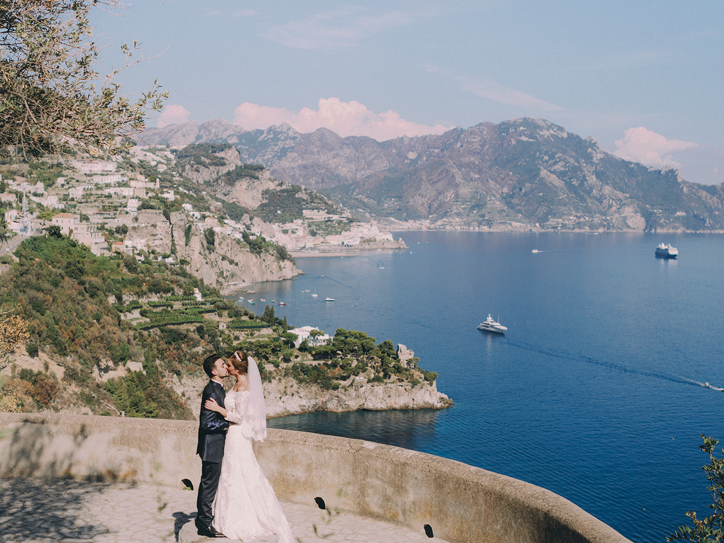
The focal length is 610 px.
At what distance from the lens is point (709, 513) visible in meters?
35.2

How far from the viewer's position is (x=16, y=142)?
7.24 metres

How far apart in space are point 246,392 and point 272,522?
1407mm

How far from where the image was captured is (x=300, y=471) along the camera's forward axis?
27.3 feet

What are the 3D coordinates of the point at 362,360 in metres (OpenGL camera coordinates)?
(0.09, -9.62, -65.18)

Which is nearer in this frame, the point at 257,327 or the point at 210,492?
the point at 210,492

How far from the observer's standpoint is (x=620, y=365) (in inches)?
2724

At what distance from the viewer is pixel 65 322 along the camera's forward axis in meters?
48.1

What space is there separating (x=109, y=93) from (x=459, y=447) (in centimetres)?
4614

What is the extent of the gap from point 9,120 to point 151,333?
55.6 meters

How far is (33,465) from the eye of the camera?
29.9 feet

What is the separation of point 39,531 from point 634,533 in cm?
3460

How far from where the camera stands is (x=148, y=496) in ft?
28.1

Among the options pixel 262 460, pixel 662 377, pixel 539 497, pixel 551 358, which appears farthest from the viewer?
pixel 551 358

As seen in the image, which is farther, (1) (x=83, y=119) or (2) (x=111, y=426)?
(2) (x=111, y=426)

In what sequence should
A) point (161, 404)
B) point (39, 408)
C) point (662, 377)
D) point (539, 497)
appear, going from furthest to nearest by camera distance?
point (662, 377) → point (161, 404) → point (39, 408) → point (539, 497)

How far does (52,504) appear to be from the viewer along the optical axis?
8251 millimetres

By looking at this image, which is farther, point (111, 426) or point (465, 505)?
point (111, 426)

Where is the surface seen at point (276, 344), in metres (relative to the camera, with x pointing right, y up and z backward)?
(-9.27, -8.02, -67.26)

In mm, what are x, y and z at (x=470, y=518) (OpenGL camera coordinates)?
(1303, -2959, -7145)

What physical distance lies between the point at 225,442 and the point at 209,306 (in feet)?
249

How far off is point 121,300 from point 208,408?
6388 centimetres

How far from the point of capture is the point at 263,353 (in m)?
63.7
